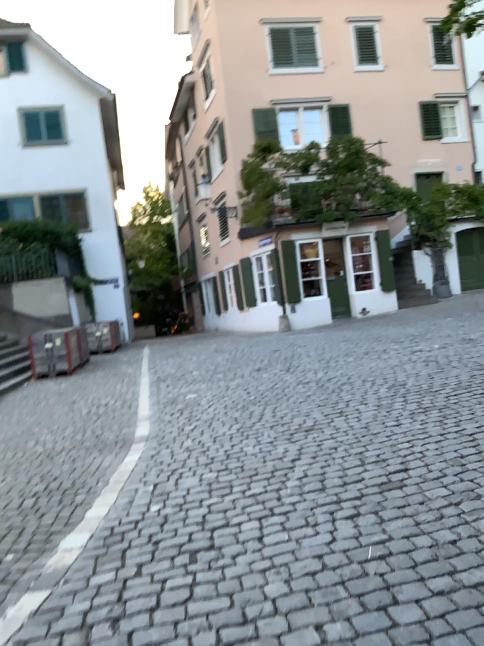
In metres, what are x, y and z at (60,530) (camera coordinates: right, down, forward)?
(-1.15, 1.37, 3.46)

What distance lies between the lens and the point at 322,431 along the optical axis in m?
4.68

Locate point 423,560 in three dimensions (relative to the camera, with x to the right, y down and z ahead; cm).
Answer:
(85, 114, 253)

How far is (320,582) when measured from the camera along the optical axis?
2439 millimetres

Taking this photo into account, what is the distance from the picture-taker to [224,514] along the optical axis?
10.9 feet

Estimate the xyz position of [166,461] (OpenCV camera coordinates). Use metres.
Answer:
(-0.62, 1.21, 4.50)

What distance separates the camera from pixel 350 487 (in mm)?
3473

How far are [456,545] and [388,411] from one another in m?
2.34

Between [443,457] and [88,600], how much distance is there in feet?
8.06

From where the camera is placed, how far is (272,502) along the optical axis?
3.41 meters

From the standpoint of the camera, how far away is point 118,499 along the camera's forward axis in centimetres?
384

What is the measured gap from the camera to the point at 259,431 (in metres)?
4.95

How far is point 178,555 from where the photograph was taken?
289 cm

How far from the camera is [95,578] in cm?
277
